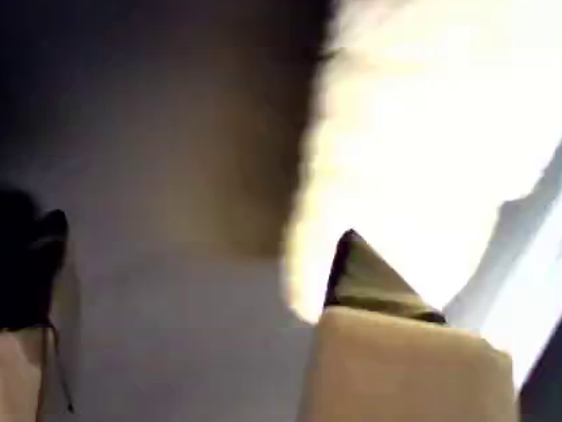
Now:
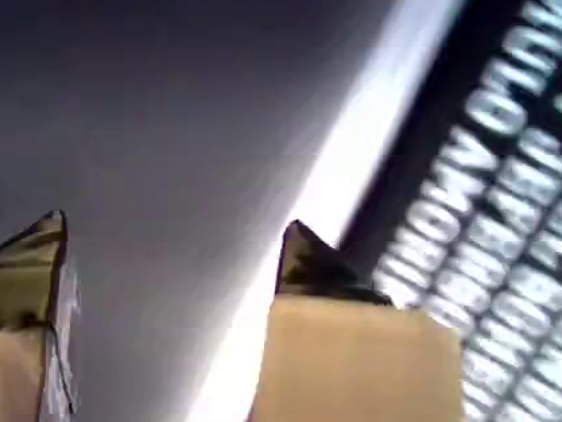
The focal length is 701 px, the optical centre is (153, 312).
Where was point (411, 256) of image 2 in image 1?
out of view
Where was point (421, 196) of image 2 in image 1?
out of view
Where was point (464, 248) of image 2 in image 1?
out of view
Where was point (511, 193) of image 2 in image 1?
out of view
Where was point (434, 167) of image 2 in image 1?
out of view
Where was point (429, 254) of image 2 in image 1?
out of view
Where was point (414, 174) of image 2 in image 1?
out of view
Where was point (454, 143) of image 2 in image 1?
out of view
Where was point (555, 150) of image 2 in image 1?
out of view
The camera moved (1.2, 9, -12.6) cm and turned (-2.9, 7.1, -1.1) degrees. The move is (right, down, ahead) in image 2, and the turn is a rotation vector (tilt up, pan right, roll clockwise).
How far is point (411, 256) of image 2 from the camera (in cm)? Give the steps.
Match in image 1: out of view, so can't triangulate
Depth by eye ~ 53.1 cm
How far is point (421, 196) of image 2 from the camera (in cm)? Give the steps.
Match in image 1: out of view, so can't triangulate
Depth by eye ~ 51.9 cm
